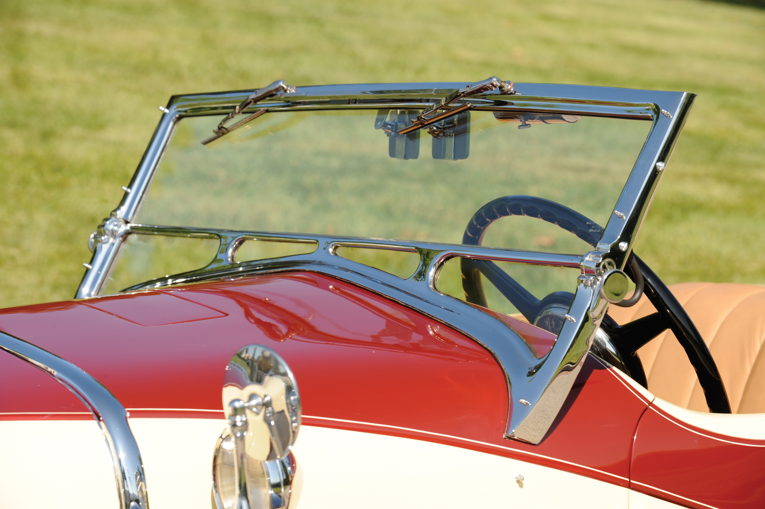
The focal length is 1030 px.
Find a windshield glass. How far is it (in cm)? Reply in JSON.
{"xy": [395, 174], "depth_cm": 199.5}
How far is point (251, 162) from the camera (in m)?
2.069
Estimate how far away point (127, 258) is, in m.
2.077
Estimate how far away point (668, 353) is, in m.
2.206
